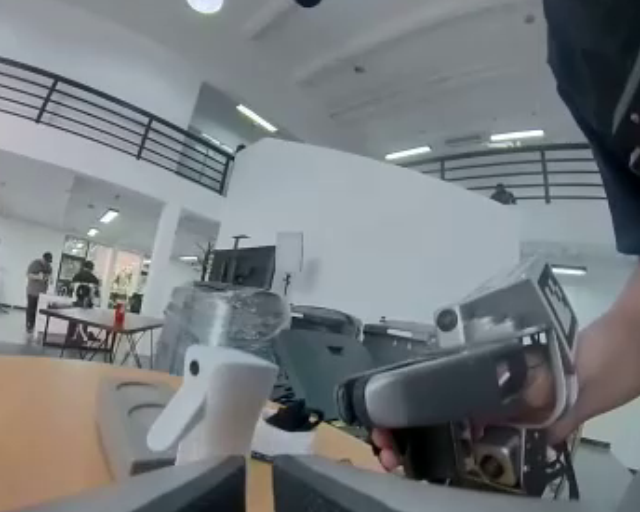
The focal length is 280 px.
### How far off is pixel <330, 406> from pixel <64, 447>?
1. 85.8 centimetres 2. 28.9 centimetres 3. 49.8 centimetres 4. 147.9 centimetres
1

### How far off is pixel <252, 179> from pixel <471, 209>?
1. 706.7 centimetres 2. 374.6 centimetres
2

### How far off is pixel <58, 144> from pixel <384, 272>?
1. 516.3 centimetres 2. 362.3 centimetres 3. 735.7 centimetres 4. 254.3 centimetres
1

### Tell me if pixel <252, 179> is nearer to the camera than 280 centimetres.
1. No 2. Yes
1

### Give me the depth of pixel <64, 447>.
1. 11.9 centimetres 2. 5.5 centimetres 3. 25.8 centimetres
3

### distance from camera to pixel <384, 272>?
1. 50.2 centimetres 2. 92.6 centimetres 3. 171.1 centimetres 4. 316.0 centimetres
4

